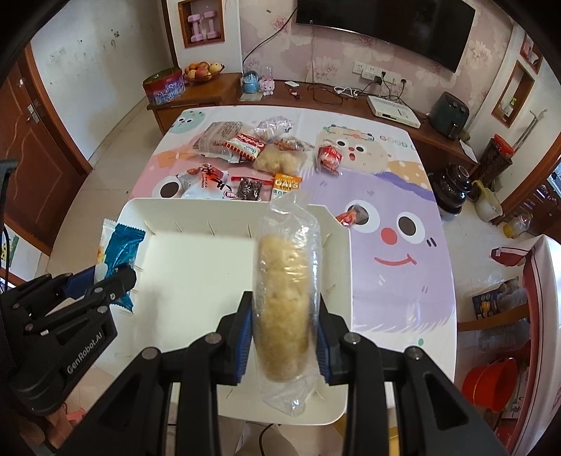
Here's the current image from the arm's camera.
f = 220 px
lens-to-small red wrapper @ (350, 216) distance (mm):
344
lens-to-pixel (309, 94) distance (mm):
1094
lens-to-pastel cartoon cloth @ (396, 210) distance (mm):
358
lens-to-pixel (233, 158) distance (mm):
376
lens-to-pixel (430, 166) distance (mm):
1166
lens-to-pixel (335, 112) distance (mm):
1001
the small red wrapper @ (350, 216) to pixel (233, 158) straight line (mm):
238
